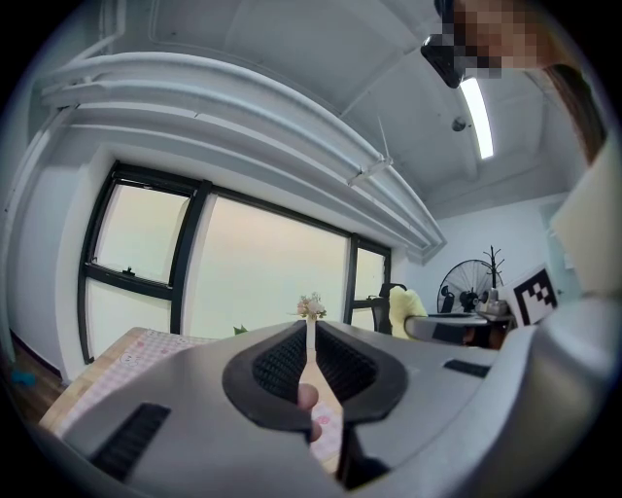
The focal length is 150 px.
**In terms of distance from the camera, does the spot at (x=386, y=215) exceed the spot at (x=280, y=143)? Answer in JSON.**
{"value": true}

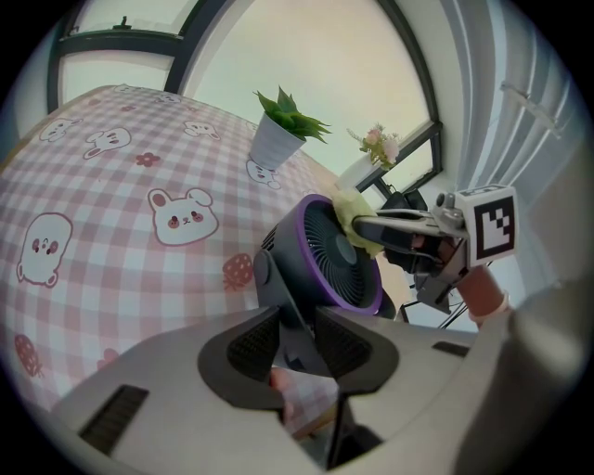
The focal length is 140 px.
**In terms of distance from the camera, does the spot at (x=412, y=135) exceed the spot at (x=238, y=227)? Answer in JSON.**
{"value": true}

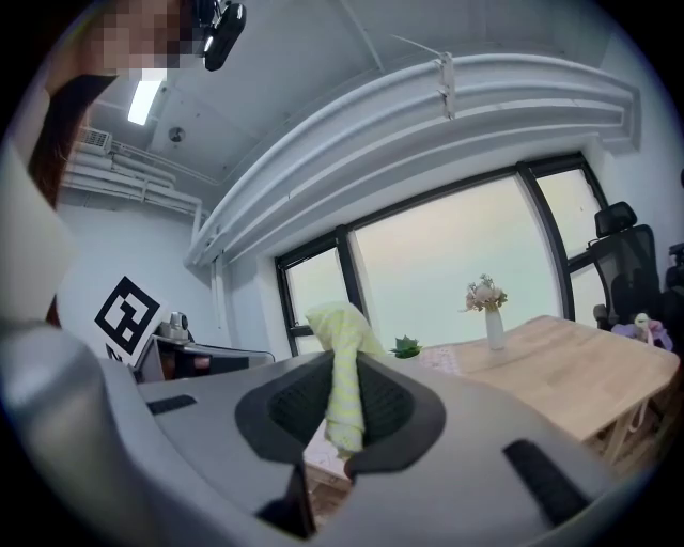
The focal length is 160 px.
**In terms of distance from the camera, does the spot at (x=222, y=200) exceed the spot at (x=230, y=261)? Answer in JSON.**
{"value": false}

